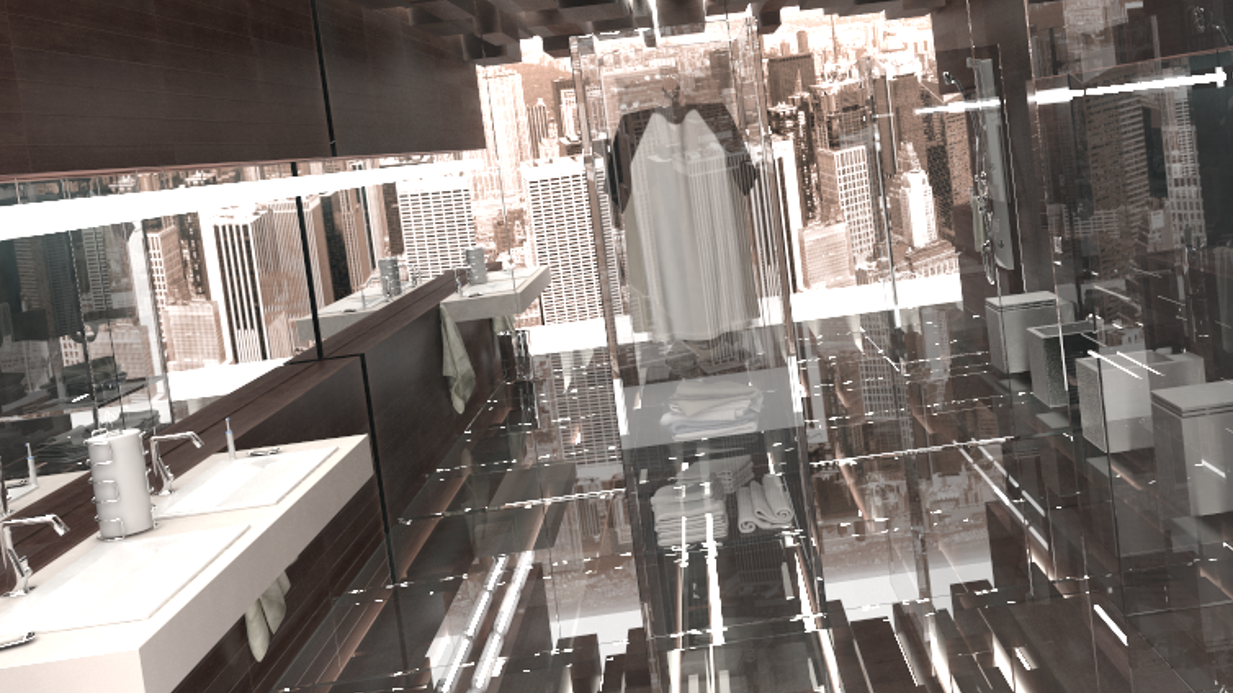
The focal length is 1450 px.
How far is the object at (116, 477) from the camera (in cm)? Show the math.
Endpoints: (112, 430), (125, 536)
Actual size ≈ 26.8 cm
Size in the image = sqrt((125 - 112)^2 + (536 - 430)^2) = 107 px
Distance from the camera = focal length * actual size / size in the image = 1450 * 26.8 / 107 = 363.2 cm
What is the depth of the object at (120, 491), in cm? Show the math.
Endpoints: (113, 430), (126, 536)
Actual size ≈ 26.9 cm
Size in the image = sqrt((126 - 113)^2 + (536 - 430)^2) = 107 px
Distance from the camera = focal length * actual size / size in the image = 1450 * 26.9 / 107 = 364.5 cm
